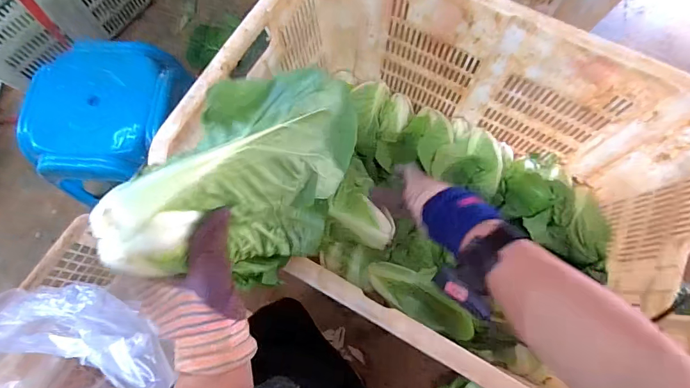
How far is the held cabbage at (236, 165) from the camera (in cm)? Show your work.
Endpoints: (122, 273), (325, 71)
True size ≈ 26.6 cm
Size in pixels = sqrt((325 - 122)^2 + (273 - 71)^2) = 286 px
Focal length ≈ 370 px
Depth = focal length * true size / size in pixels = 370 * 26.6 / 286 = 34.4 cm
